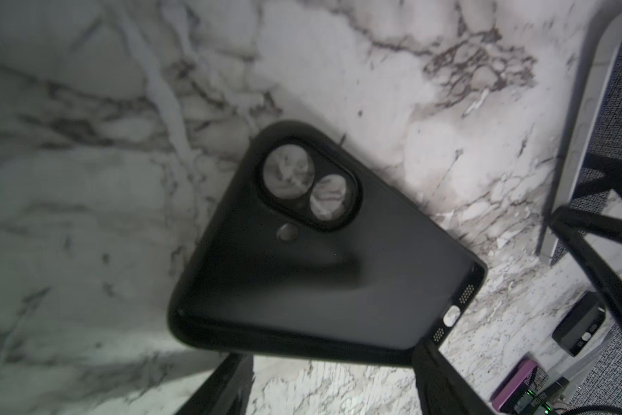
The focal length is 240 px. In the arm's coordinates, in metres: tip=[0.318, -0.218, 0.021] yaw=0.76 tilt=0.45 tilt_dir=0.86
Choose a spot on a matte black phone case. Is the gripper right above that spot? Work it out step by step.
Matte black phone case: pixel (346, 293)
Going straight down, the gripper lands at: (314, 326)
Gap right in the picture ≈ 0.017 m
Gap up in the picture ≈ 0.012 m
Picture right, in the arm's axes = (cos(yaw), sin(yaw)) = (cos(0.76), sin(0.76)) = (0.725, 0.689)
Picture up, in the arm's axes = (-sin(yaw), cos(yaw)) = (-0.689, 0.725)
Move = gap right · picture right + gap up · picture up = 0.017 · (0.725, 0.689) + 0.012 · (-0.689, 0.725) = (0.004, 0.020) m
Target = tip + move = (0.318, -0.218) + (0.004, 0.020) = (0.322, -0.198) m
Distance to move = √(0.004² + 0.020²) = 0.02040 m
Lined up (within 0.02 m)? 0.02040 ≥ 0.02, so no
